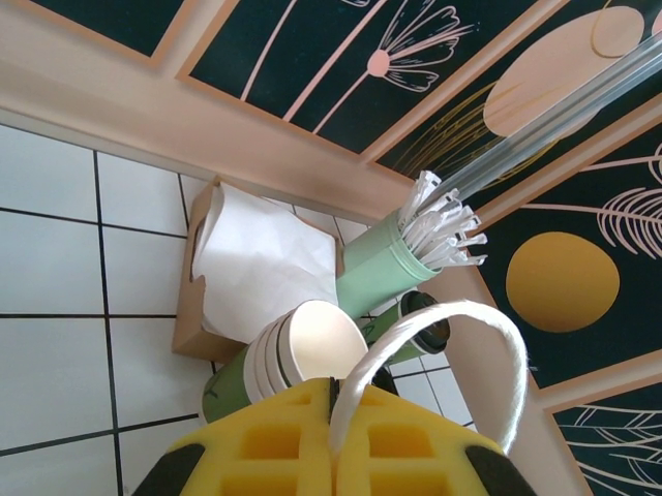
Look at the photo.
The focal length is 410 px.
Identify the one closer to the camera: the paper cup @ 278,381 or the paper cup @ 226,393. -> the paper cup @ 278,381
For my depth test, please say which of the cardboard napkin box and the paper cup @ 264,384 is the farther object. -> the cardboard napkin box
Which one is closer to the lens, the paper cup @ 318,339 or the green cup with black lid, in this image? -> the paper cup
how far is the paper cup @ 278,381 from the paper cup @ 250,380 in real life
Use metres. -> 0.033 m
